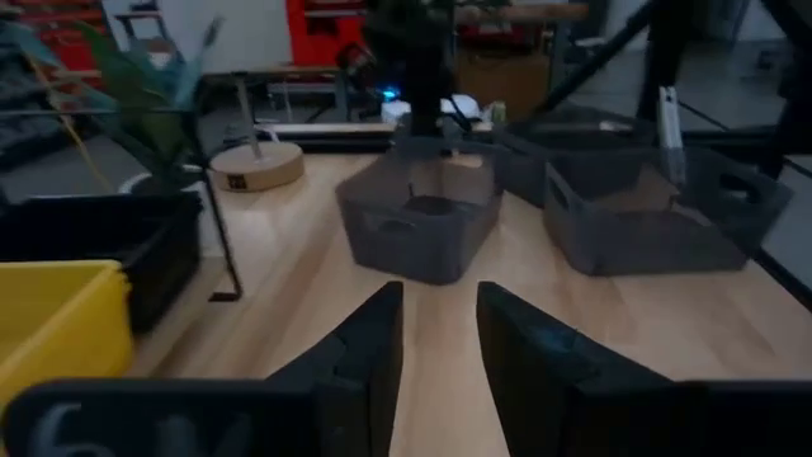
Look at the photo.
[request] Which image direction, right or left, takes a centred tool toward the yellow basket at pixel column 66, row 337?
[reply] Left
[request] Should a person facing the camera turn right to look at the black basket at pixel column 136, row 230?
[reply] Yes
